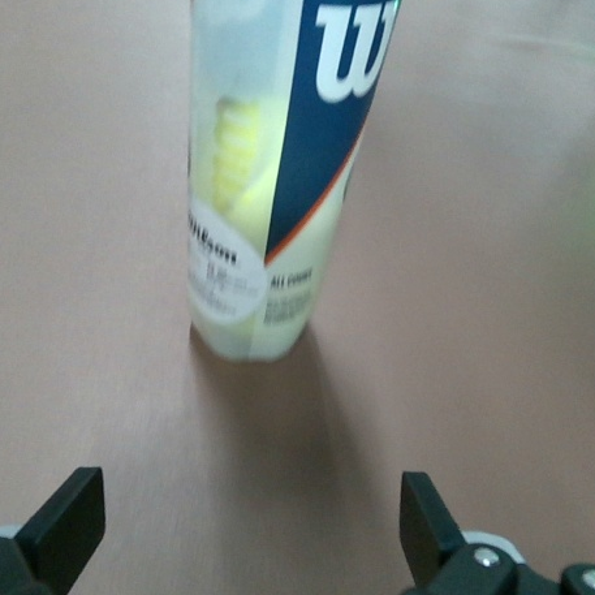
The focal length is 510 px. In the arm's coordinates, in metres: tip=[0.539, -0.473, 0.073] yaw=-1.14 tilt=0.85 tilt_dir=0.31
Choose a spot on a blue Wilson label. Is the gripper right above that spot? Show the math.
Blue Wilson label: at (346, 24)
Going straight down, the gripper lands at: (239, 570)
Offset right in the image ≈ 0.017 m
Offset up in the image ≈ 0.107 m
Image right, in the arm's axes = (cos(yaw), sin(yaw)) = (cos(-1.14), sin(-1.14)) = (0.418, -0.909)
Image up, in the arm's axes = (-sin(yaw), cos(yaw)) = (0.909, 0.418)
Move = offset right × image right + offset up × image up = 0.017 × (0.418, -0.909) + 0.107 × (0.909, 0.418) = (0.104, 0.029) m
Target = tip + move = (0.539, -0.473) + (0.104, 0.029) = (0.643, -0.444) m
Length of the move = √(0.104² + 0.029²) = 0.108 m
Lined up (within 0.02 m)? 0.108 ≥ 0.02, so no
